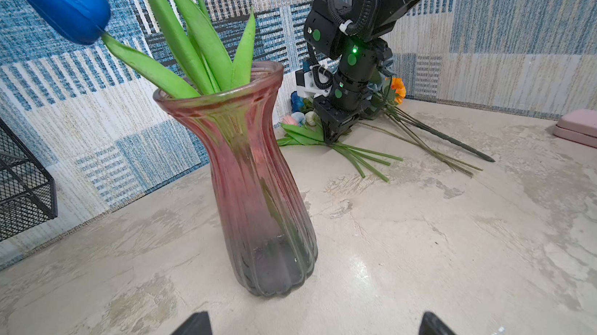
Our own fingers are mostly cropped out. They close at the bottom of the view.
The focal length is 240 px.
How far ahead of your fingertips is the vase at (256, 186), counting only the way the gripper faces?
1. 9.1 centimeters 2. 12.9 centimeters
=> 2
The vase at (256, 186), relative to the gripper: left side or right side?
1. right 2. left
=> 2
